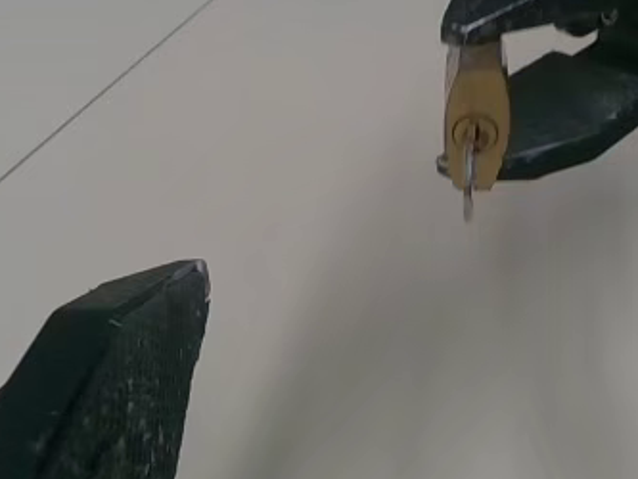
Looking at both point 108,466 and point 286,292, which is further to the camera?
point 286,292

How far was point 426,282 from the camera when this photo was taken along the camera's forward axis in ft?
0.992

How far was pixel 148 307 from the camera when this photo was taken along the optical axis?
84 mm

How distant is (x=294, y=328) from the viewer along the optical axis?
280mm

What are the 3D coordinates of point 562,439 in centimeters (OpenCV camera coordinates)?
(8.3, 6.8, 25.2)

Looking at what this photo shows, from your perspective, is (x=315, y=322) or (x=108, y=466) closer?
(x=108, y=466)

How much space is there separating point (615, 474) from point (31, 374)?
0.222m

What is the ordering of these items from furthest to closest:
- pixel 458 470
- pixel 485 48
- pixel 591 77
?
pixel 458 470, pixel 591 77, pixel 485 48

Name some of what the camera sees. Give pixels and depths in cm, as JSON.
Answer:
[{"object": "padlock", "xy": [474, 115], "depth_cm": 12.7}]

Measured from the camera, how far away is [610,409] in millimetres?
262

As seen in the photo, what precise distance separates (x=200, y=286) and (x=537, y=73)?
0.108 m

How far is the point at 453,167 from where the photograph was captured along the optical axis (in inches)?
5.31

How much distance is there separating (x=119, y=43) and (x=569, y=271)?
0.273 m

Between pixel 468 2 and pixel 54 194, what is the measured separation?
0.241 meters

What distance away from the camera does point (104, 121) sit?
370mm

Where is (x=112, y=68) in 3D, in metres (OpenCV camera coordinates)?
(-0.107, -0.090, 0.406)

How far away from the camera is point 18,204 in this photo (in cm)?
31.9

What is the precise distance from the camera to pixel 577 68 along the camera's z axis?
17.5 centimetres
